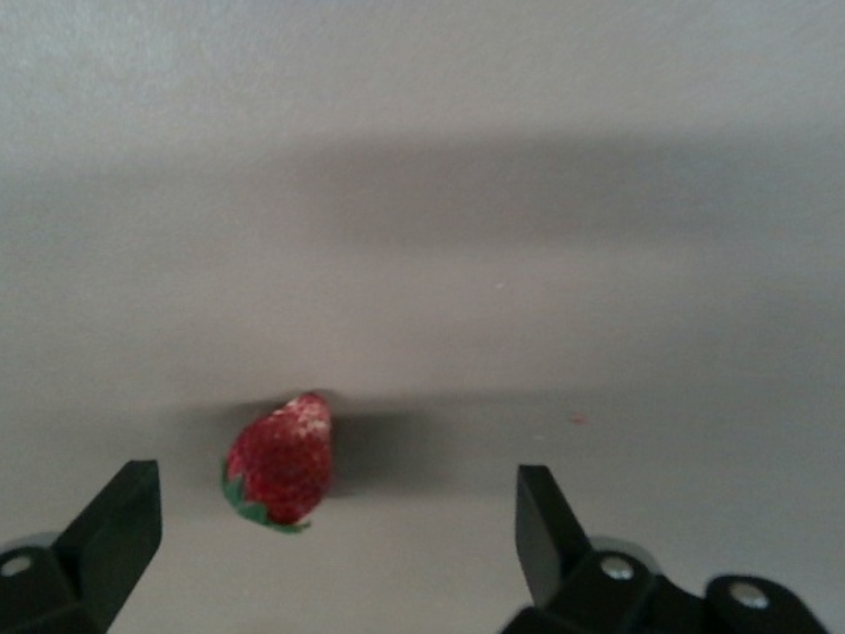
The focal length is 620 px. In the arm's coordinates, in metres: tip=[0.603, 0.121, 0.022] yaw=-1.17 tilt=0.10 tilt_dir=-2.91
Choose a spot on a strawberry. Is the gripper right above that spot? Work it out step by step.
Strawberry: pixel (277, 467)
Going straight down, the gripper lands at: (350, 429)
Error right in the picture ≈ -0.019 m
Error up in the picture ≈ 0.001 m
Picture right, in the arm's axes = (cos(yaw), sin(yaw)) = (cos(-1.17), sin(-1.17)) = (0.390, -0.921)
Picture up, in the arm's axes = (-sin(yaw), cos(yaw)) = (0.921, 0.390)
Move = error right · picture right + error up · picture up = -0.019 · (0.390, -0.921) + 0.001 · (0.921, 0.390) = (-0.006, 0.018) m
Target = tip + move = (0.603, 0.121) + (-0.006, 0.018) = (0.597, 0.139) m
Length of the move = √((-0.006)² + 0.018²) = 0.019 m
Lined up (within 0.02 m)? 0.019 < 0.02, so yes
